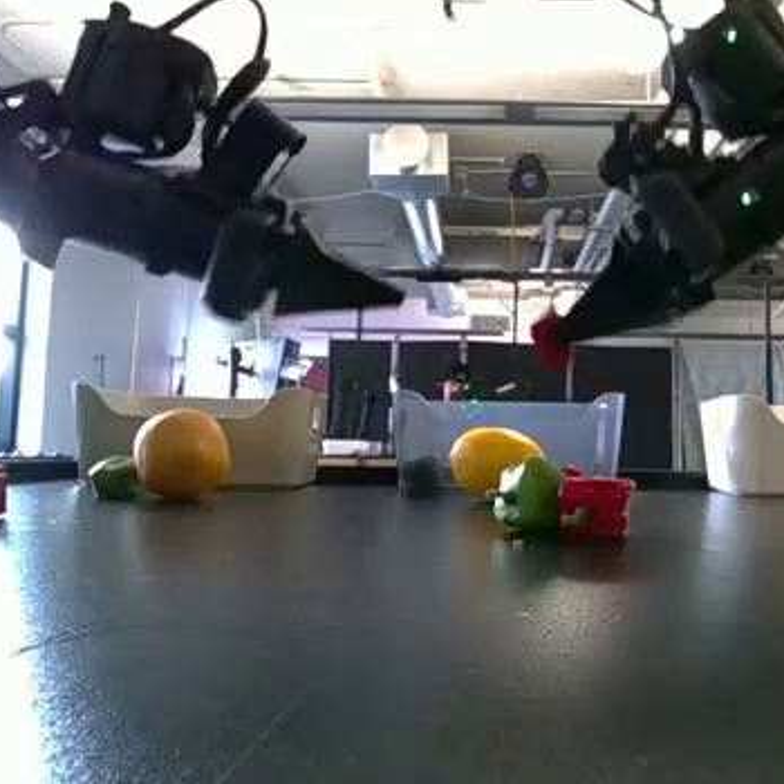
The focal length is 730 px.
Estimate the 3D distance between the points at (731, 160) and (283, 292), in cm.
26.9
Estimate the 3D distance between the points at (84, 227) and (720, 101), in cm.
37.5
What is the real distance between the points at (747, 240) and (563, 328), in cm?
11.7
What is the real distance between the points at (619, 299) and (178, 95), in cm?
28.8
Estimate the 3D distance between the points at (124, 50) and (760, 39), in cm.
36.6
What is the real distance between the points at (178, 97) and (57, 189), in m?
0.088
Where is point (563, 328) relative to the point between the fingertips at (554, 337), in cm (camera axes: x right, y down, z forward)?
0.4, -0.5, -1.1
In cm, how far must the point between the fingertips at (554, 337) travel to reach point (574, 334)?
1.8
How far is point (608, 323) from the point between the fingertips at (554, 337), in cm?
3.9
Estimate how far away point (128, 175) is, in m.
0.411
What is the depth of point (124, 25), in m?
0.420
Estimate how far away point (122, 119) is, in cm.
41.6
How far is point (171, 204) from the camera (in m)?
0.412
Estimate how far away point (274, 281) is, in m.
0.418
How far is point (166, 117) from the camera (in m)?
0.428
